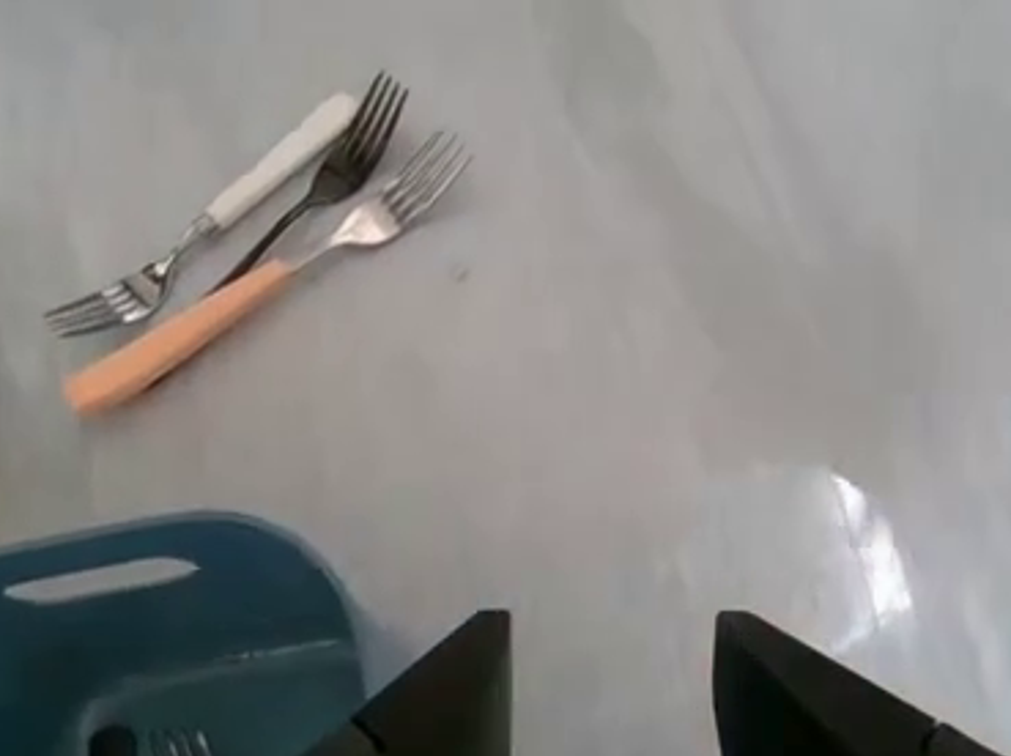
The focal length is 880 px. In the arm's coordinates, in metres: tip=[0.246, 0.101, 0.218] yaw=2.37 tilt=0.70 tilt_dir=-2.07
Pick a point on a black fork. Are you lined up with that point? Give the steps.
Black fork: pixel (365, 138)
Spot straight below the gripper: (689, 737)
Offset right in the picture ≈ -0.130 m
Offset up in the picture ≈ 0.264 m
Picture right, in the arm's axes = (cos(yaw), sin(yaw)) = (cos(2.37), sin(2.37)) = (-0.717, 0.697)
Picture up, in the arm's axes = (-sin(yaw), cos(yaw)) = (-0.697, -0.717)
Move = offset right * picture right + offset up * picture up = -0.130 * (-0.717, 0.697) + 0.264 * (-0.697, -0.717) = (-0.091, -0.280) m
Target = tip + move = (0.246, 0.101) + (-0.091, -0.280) = (0.155, -0.179) m
Distance to move = sqrt((-0.091)^2 + (-0.280)^2) = 0.294 m
Lined up (within 0.02 m)? 0.294 >= 0.02, so no
